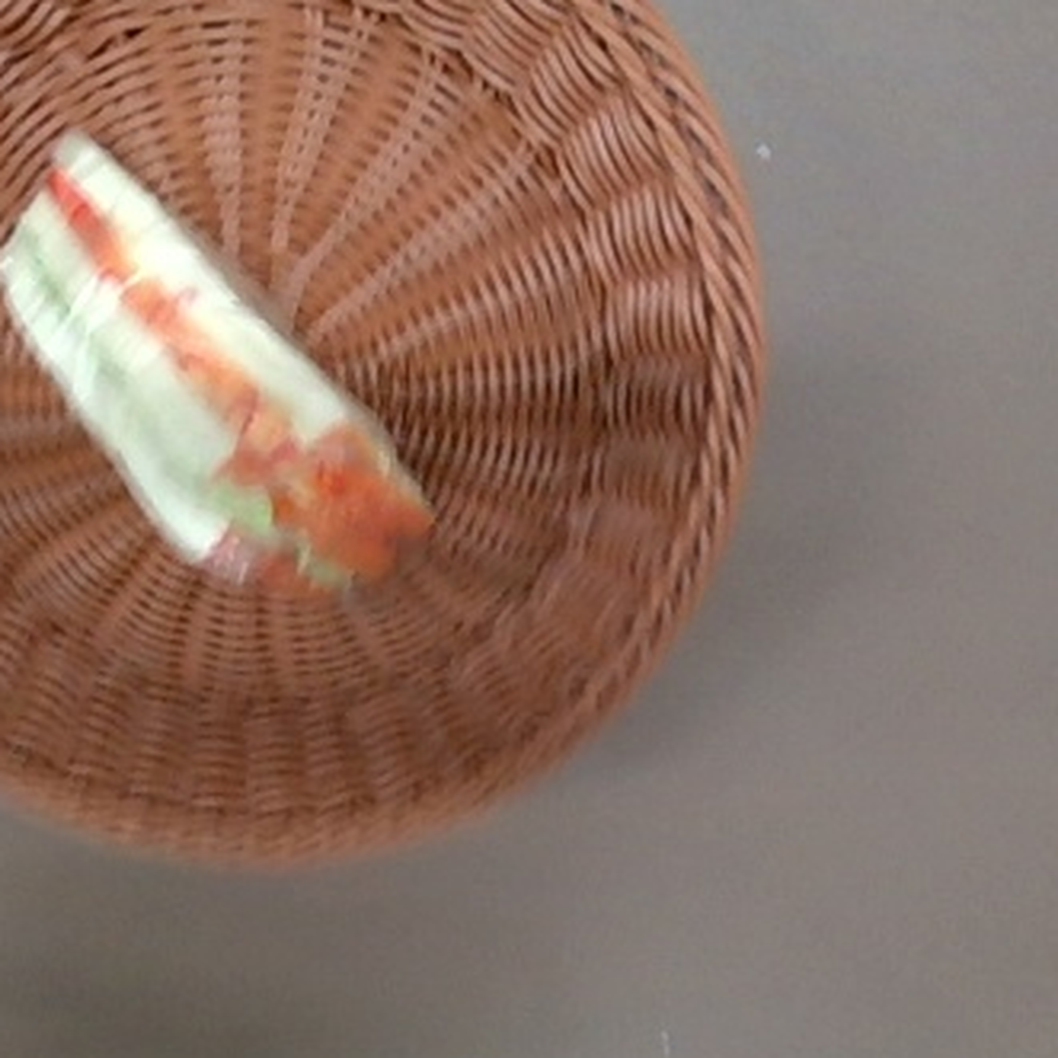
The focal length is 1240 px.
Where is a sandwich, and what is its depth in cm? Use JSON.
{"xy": [209, 365], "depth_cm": 29.1}
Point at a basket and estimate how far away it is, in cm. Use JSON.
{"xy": [589, 608], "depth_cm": 38.6}
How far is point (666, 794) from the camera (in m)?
0.451
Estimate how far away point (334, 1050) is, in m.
0.500
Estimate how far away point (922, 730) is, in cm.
44.0
